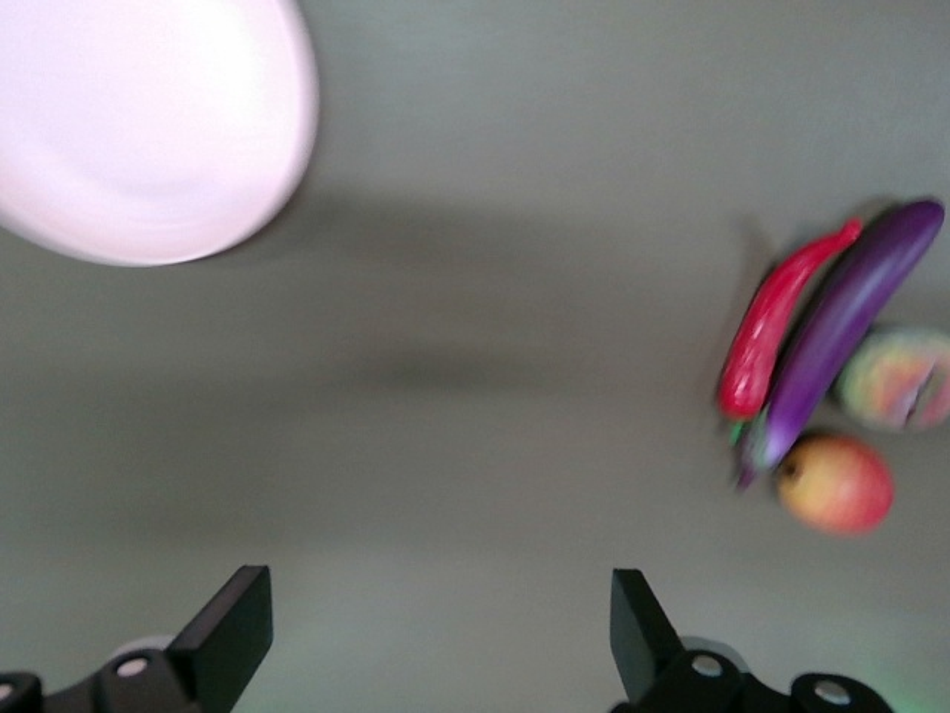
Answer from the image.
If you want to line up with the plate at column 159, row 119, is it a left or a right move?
Pretty sure it's left.

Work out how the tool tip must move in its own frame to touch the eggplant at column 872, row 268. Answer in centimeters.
The fingertips will meet the eggplant at column 872, row 268 after a gripper-frame move of 27.9 cm to the right, 10.7 cm up and 23.7 cm forward.

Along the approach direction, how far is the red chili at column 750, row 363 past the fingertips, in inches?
Roughly 10.3 in ahead of the tips.

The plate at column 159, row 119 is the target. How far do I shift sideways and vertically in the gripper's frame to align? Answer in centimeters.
In the gripper's frame, pointing the fingers straight at the plate at column 159, row 119 calls for a shift of 17.5 cm to the left and 18.7 cm up.

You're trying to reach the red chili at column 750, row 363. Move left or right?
Going by the photo, right.

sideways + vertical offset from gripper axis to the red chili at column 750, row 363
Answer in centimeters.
The gripper should go 20.9 cm to the right and 3.9 cm up.

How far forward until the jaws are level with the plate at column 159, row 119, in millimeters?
182 mm.

